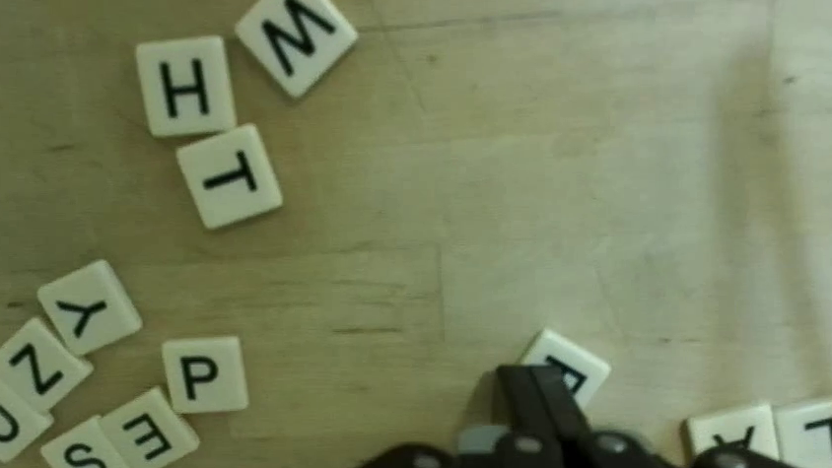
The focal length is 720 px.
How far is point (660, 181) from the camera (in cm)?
15.7
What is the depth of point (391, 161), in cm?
16.0
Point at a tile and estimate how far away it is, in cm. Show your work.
Pixel: (728, 429)
Endpoints: (686, 442), (775, 430)
Size in pixels = √((775 − 686)² + (442 − 430)²) = 90 px
Real size ≈ 2.1 cm
Depth = focal length × real size ÷ size in pixels = 720 × 2.1 ÷ 90 = 16.8 cm
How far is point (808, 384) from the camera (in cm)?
17.0
